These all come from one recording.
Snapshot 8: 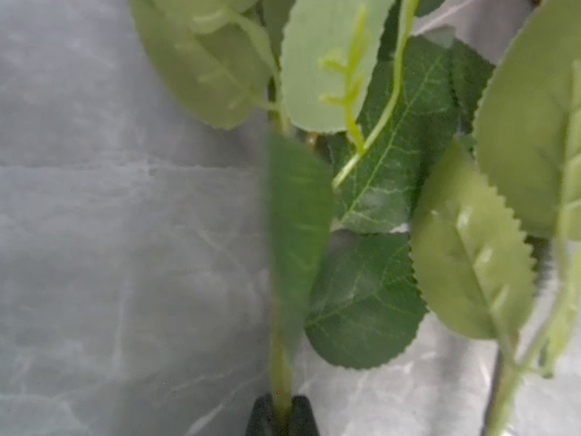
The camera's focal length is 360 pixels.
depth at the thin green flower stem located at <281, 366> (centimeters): 9.4
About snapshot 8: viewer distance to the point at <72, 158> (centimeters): 9.6
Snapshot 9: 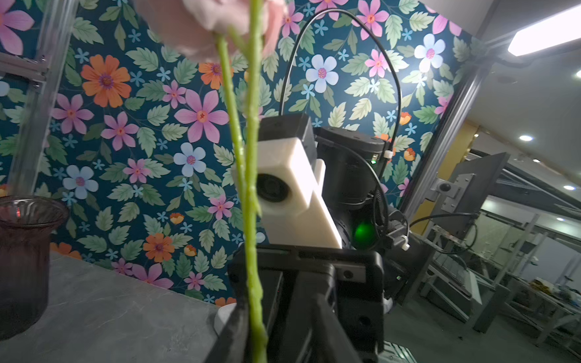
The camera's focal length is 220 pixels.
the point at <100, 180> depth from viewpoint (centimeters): 58.8
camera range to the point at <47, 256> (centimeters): 38.4
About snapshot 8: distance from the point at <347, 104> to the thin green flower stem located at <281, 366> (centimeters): 6.3
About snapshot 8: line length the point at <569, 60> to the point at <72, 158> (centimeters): 12.4
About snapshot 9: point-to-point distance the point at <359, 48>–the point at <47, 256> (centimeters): 80.2
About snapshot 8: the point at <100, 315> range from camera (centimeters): 9.4
